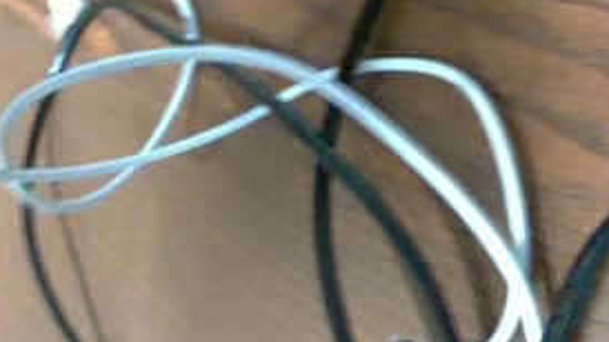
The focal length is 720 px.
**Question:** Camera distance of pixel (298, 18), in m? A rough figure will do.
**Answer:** About 0.21 meters

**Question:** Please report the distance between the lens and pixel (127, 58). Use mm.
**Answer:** About 278 millimeters

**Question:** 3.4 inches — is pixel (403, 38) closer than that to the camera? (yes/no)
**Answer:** No

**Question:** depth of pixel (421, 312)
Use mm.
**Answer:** About 168 millimeters

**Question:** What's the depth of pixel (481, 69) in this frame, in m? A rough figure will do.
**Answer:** About 0.16 meters

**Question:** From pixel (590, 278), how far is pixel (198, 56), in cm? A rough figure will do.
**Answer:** About 15 centimeters

